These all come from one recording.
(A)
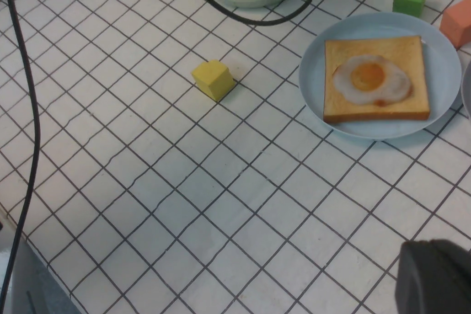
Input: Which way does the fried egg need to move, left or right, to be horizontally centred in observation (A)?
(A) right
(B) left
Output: (B) left
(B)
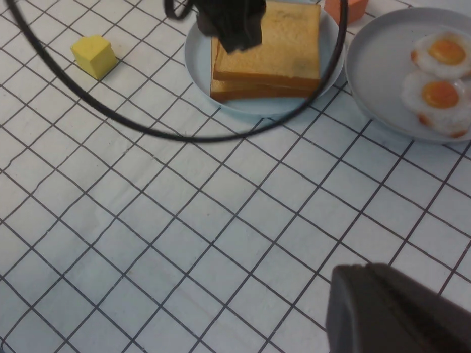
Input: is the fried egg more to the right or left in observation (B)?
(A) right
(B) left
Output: (A) right
